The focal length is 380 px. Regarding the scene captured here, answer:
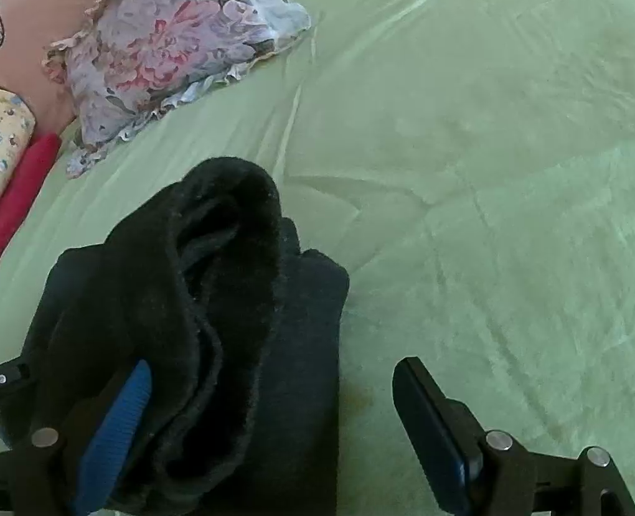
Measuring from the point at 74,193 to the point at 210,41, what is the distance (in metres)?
0.305

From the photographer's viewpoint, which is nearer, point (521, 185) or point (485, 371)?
point (485, 371)

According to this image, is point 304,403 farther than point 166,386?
Yes

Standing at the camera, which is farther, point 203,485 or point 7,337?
point 7,337

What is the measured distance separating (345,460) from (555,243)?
11.5cm

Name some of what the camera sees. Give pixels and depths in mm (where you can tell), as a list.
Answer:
- red cushion [7, 229]: 542 mm
- pants [225, 335]

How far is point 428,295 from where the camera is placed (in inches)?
5.87

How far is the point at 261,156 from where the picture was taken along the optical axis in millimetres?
307

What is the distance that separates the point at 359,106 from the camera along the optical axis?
0.890ft

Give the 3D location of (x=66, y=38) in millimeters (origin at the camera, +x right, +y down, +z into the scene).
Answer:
(-447, -413, 508)

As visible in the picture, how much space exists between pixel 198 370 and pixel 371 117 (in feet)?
0.687

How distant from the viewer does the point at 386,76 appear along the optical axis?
11.03 inches

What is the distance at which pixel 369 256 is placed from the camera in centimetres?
17.7

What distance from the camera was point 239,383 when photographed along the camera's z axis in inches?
4.48

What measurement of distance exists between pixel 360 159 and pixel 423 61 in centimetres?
11.8

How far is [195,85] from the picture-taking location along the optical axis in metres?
0.472

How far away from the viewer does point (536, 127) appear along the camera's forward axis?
0.175 metres

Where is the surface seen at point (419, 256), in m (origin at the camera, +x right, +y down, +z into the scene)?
(0.045, -0.001, 0.163)
